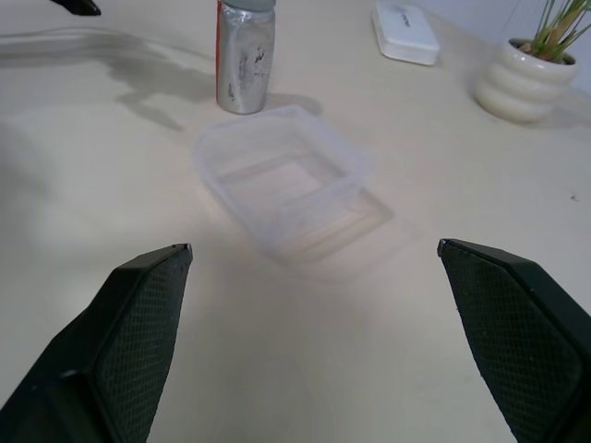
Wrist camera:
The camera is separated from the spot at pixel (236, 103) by 373 millimeters.
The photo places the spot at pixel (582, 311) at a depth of 63 millimeters.
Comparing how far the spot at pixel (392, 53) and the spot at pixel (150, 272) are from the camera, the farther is the spot at pixel (392, 53).
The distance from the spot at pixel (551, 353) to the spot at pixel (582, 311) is 10 millimeters.
